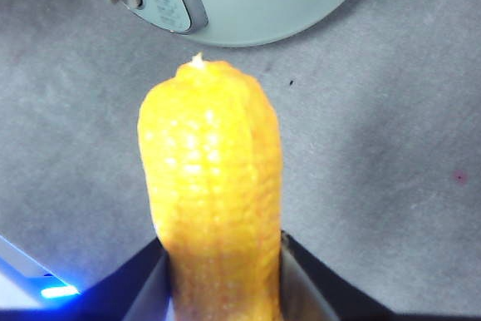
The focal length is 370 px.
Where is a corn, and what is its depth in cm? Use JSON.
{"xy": [209, 142], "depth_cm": 9.3}
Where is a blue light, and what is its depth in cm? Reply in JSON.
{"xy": [61, 290], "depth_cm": 33.0}
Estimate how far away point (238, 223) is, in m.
0.100
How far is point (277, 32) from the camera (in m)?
0.307
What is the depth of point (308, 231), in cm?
31.6
